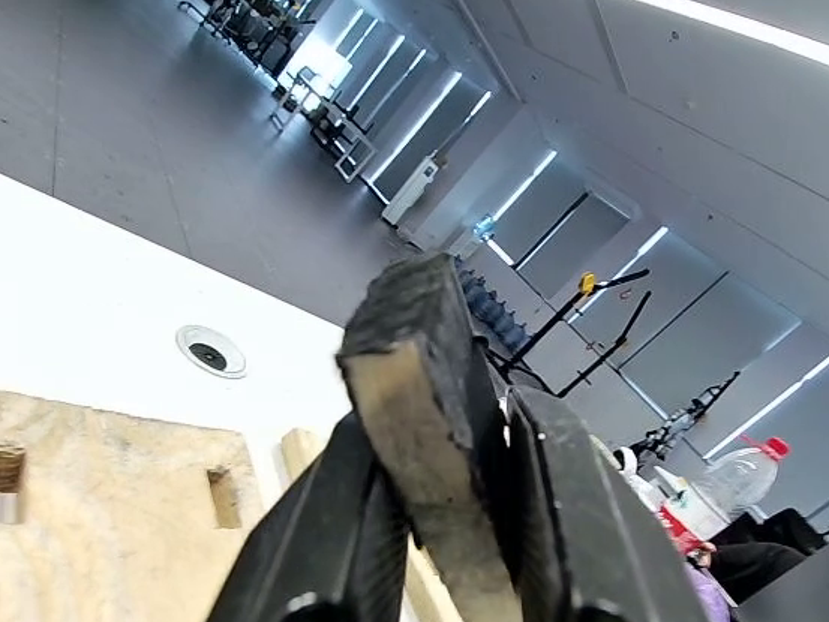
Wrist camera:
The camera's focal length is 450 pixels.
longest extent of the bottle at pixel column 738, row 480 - 157 mm.
